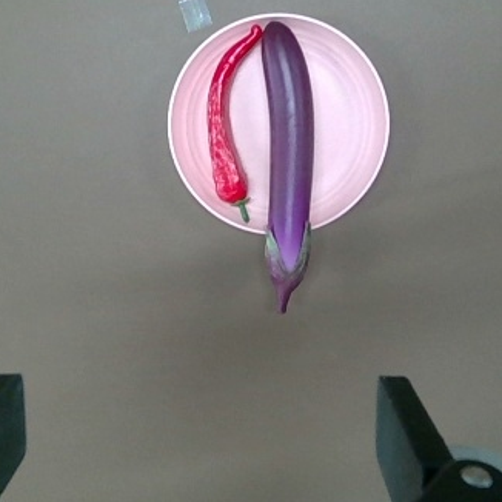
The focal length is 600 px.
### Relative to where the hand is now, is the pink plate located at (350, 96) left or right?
right

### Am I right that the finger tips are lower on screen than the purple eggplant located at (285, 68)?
Yep.

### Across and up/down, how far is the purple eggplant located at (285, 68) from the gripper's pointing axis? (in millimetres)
right 48 / up 113

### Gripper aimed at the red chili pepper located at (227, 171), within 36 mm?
Yep.

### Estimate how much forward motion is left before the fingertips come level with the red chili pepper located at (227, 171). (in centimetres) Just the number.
37.3

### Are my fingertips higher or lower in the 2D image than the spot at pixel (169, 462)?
Higher.

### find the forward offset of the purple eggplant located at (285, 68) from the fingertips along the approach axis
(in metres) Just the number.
0.358

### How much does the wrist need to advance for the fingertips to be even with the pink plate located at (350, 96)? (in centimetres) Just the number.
38.9

